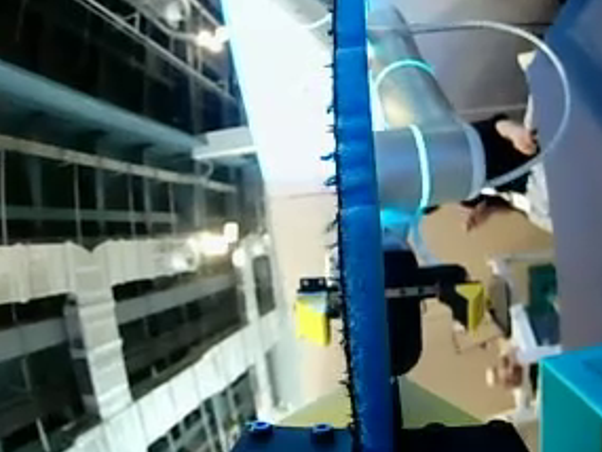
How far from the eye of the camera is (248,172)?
709.9 centimetres

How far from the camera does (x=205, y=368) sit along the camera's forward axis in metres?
5.805

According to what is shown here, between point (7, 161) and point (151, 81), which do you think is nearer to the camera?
point (7, 161)

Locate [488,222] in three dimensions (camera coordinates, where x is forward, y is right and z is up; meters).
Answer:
(2.273, 1.014, 0.013)

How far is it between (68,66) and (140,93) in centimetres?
127.4

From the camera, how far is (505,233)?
225.7 cm

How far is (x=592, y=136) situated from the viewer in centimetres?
65.4

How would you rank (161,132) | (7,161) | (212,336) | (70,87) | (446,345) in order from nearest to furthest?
(446,345), (7,161), (70,87), (161,132), (212,336)

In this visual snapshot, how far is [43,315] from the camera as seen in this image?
13.176 ft

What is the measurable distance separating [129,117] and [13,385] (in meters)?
3.234

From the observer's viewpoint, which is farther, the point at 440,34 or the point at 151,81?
the point at 151,81

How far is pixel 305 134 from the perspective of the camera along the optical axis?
83.34 inches

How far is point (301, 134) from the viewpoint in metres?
2.120

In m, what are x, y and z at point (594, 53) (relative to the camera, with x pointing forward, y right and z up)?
(0.583, 0.476, 0.289)

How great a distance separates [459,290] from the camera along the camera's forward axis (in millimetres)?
310

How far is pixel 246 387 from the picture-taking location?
683.6cm

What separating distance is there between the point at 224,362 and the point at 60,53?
15.036 feet

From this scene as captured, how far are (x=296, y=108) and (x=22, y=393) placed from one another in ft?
12.637

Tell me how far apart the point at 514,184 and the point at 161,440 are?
5017mm

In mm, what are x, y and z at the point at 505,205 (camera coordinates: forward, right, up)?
(1921, 947, 90)

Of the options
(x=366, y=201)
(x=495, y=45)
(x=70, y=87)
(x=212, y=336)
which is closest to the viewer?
(x=366, y=201)

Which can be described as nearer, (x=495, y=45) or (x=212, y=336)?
(x=495, y=45)

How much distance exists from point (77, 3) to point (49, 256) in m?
2.925
